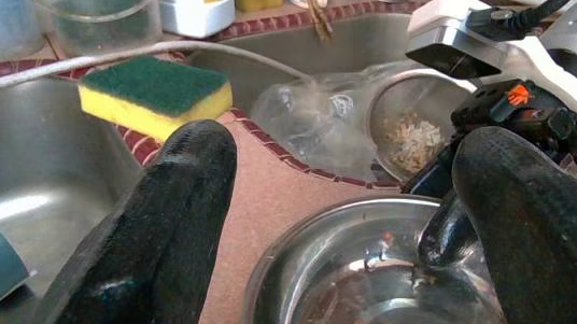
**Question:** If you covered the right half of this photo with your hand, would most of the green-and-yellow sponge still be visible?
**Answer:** yes

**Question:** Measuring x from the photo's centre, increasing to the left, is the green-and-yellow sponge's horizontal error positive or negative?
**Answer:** positive

